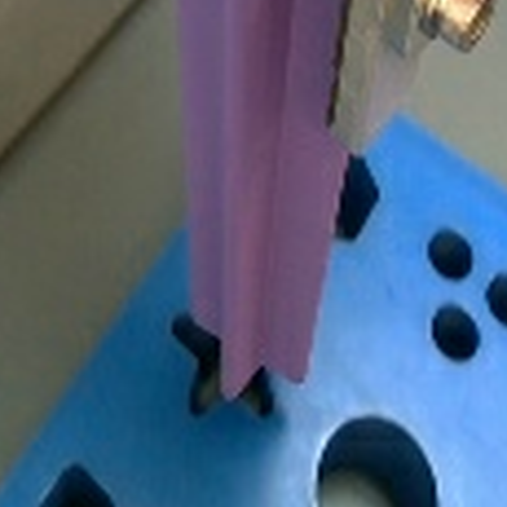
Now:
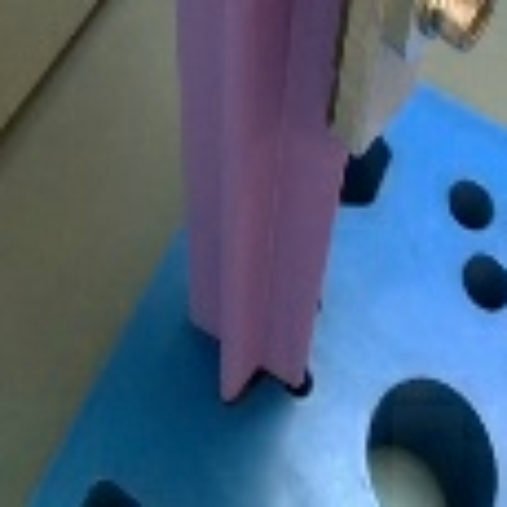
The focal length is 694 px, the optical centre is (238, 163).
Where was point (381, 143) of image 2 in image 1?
[370, 181]
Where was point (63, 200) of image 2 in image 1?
[80, 193]
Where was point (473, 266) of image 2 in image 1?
[444, 316]
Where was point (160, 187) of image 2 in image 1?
[170, 192]
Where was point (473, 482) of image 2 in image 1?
out of view
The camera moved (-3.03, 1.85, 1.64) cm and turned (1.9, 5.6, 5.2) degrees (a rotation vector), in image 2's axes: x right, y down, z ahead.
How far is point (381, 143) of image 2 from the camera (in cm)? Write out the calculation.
Same point in image 1: (370, 181)
Lens distortion: small
Corrected for the turn = (370, 181) rotated by (-1.9, -5.6, -5.2) degrees = (303, 195)
Disparity in x = 303 - 381 = -78 px
Pixels from centre = 303 - 238 = 65 px
Depth = (focal length · move right - pixels from centre · move ahead) / disparity = (694 · (-3.03) - 65 · 1.64) / (-78) = (-2102.82 - 106.6) / (-78) = -2209.42 / (-78) = 28.3 cm
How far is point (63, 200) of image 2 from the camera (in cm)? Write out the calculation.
Same point in image 1: (80, 193)
Lens distortion: small, but non-square pixels can throw off triangulation
Depth ≈ 32.4 cm
